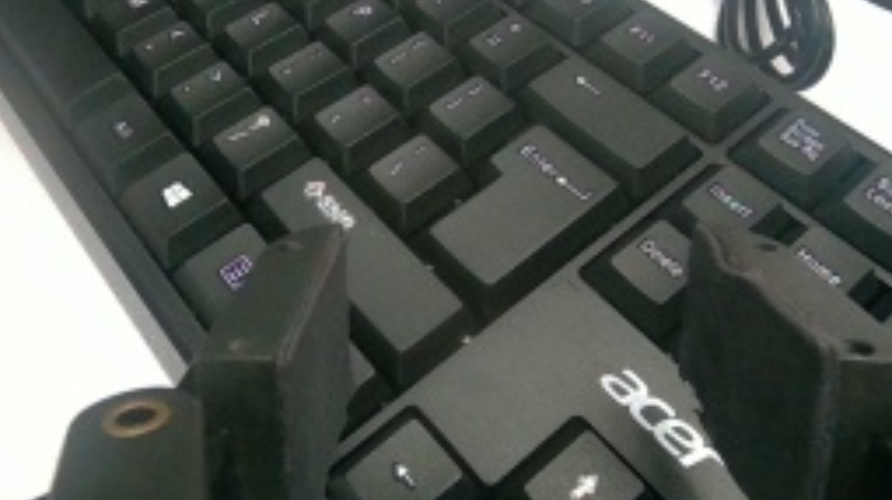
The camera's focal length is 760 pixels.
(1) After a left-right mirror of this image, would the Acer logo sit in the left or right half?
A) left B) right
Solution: A
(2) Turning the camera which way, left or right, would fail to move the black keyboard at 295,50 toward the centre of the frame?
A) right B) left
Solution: A
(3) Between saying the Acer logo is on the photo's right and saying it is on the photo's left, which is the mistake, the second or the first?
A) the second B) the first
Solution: A
